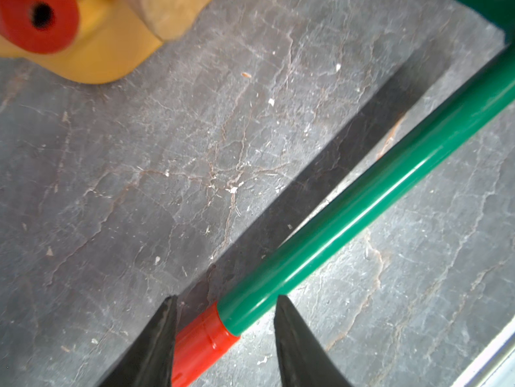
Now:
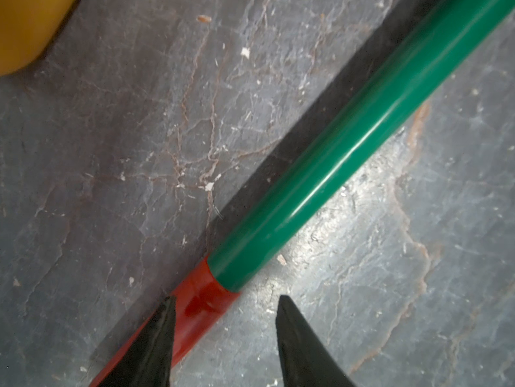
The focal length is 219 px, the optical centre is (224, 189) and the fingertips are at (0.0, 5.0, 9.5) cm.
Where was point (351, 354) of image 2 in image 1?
[326, 335]
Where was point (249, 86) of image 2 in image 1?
[271, 124]
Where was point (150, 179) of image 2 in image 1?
[189, 178]
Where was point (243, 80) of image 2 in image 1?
[267, 119]
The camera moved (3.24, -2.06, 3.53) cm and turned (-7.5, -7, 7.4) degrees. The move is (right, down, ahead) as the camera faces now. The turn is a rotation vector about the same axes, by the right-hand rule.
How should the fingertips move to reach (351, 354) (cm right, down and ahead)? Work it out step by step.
Match in image 1: (326, 335)
Lens distortion: small
Without the rotation = (326, 335) rotated by (7.5, 7, -7.4) degrees = (368, 290)
Shift in y = 290 - 354 = -64 px
Pixels from centre = 290 - 189 = 101 px
Depth = (focal length * move down - pixels from centre * move ahead) / shift = (219 * (-2.06) - 101 * 3.53) / (-64) = (-451.14 - 356.53) / (-64) = -807.67 / (-64) = 12.6 cm
Right of the camera: about 7.4 cm
Down from the camera: about 8.9 cm
From the fingertips = (right, down, depth) - fingertips = (7.4, 8.9, 12.6) - (0.0, 5.0, 9.5) = (7.4, 3.9, 3.1) cm
Between the fingers? no
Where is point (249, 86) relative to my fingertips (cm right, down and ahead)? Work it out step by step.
Match in image 1: (271, 124)
Lens distortion: small
Without the rotation = (271, 124) rotated by (7.5, 7, -7.4) degrees = (292, 81)
Shift in x = 292 - 249 = 43 px
Pixels from centre = 292 - 224 = 68 px
Depth = (focal length * move right - pixels from centre * move ahead) / shift = (219 * 3.24 - 68 * 3.53) / 43 = (709.56 - 240.04) / 43 = 469.52 / 43 = 10.9 cm
Right of the camera: about 1.3 cm
Down from the camera: about -4.8 cm
From the fingertips = (right, down, depth) - fingertips = (1.3, -4.8, 10.9) - (0.0, 5.0, 9.5) = (1.3, -9.8, 1.4) cm
Between the fingers? no
